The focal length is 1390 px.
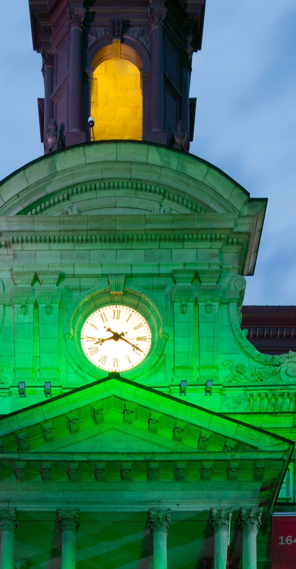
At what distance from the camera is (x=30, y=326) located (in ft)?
139

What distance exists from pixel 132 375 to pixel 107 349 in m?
1.23

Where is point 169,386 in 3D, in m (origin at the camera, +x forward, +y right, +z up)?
(41.66, 0.64, -3.06)

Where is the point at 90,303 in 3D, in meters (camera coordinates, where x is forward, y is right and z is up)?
(42.89, -1.77, -0.58)

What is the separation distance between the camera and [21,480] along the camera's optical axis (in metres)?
38.2

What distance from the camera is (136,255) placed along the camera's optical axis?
43.3 meters

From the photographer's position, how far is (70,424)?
125 ft

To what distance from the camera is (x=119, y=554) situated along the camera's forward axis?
4024cm

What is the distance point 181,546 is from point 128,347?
6.25m

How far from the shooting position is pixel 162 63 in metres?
49.9

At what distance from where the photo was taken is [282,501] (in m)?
40.8

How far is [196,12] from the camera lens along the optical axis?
53.1 m

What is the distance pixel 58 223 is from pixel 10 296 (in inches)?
106

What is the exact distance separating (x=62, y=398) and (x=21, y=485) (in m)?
2.79

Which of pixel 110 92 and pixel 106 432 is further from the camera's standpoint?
pixel 110 92

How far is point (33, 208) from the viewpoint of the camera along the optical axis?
44.9 meters

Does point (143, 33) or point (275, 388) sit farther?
point (143, 33)

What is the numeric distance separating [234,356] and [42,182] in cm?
842

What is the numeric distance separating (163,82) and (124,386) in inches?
606

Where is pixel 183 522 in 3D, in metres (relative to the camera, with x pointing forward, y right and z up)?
(39.42, 1.01, -6.80)
